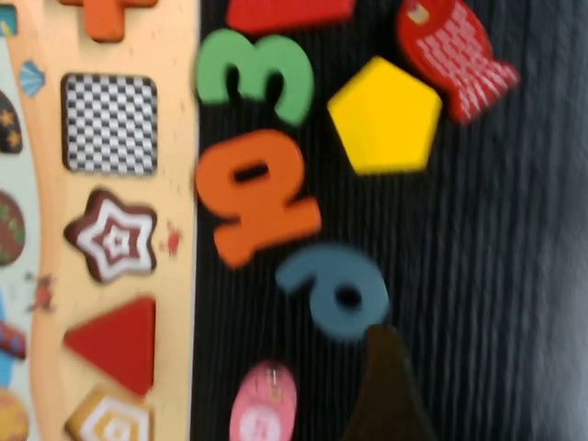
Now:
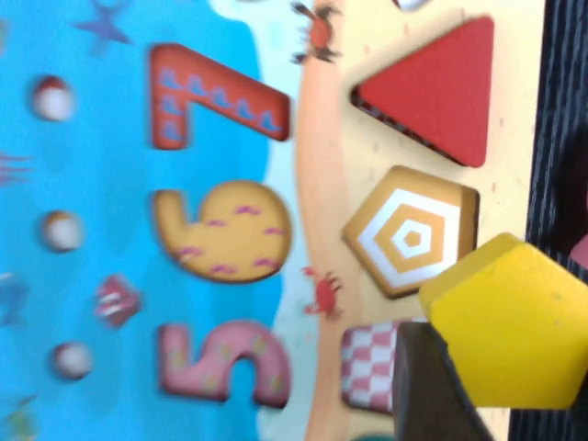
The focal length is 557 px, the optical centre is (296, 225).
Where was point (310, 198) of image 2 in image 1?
[37, 404]
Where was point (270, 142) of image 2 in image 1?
[9, 364]
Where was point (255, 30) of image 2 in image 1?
[0, 289]
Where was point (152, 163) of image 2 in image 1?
out of view
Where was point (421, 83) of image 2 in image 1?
[106, 337]
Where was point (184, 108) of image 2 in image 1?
out of view
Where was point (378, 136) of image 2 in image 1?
[83, 366]
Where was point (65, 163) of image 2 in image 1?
out of view
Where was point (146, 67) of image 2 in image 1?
out of view
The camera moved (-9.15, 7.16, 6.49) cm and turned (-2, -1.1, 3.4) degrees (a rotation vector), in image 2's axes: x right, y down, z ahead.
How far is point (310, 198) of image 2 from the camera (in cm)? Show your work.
Match in image 1: (37, 404)
Lens distortion: small
With the camera's turn undone = (37, 404) rotated by (2, 1.1, -3.4) degrees = (63, 396)
Disparity in x = 63 - 310 = -247 px
Pixels from centre = 63 - 296 = -233 px
Depth = (focal length × move right - pixels from centre × move ahead) / disparity = (557 × (-9.15) - (-233) × 6.49) / (-247) = (-5096.55 - (-1512.17)) / (-247) = -3584.38 / (-247) = 14.5 cm
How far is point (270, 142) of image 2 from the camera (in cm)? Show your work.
Match in image 1: (9, 364)
Lens distortion: small
With the camera's turn undone = (9, 364) rotated by (2, 1.1, -3.4) degrees = (33, 358)
Disparity in x = 33 - 270 = -237 px
Pixels from centre = 33 - 296 = -263 px
Depth = (focal length × move right - pixels from centre × move ahead) / disparity = (557 × (-9.15) - (-263) × 6.49) / (-237) = (-5096.55 - (-1706.87)) / (-237) = -3389.68 / (-237) = 14.3 cm
